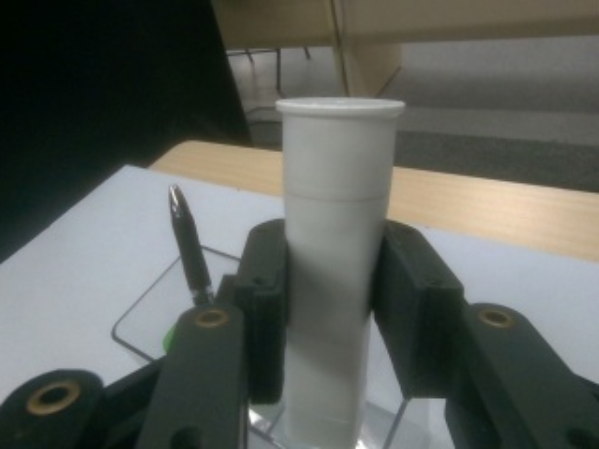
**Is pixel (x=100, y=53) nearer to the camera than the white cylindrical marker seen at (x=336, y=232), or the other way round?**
the white cylindrical marker seen at (x=336, y=232)

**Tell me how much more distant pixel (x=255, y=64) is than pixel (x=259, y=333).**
2.539 meters

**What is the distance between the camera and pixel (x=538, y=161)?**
1.371 meters

